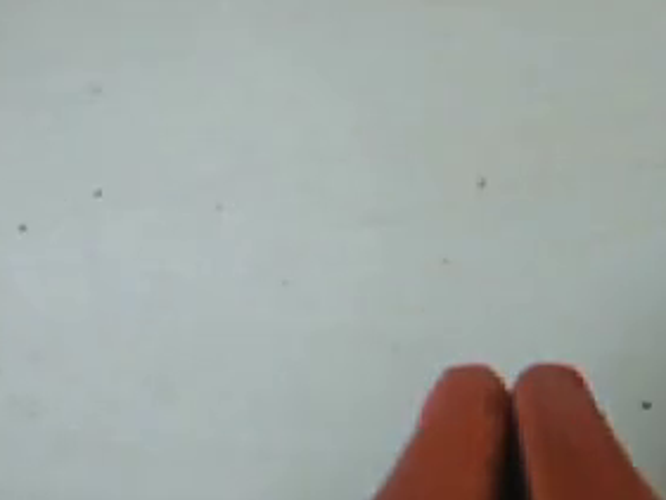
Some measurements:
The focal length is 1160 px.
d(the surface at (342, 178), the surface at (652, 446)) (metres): 0.062
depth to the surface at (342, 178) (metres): 0.184
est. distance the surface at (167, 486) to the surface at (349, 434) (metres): 0.029
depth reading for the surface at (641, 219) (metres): 0.173
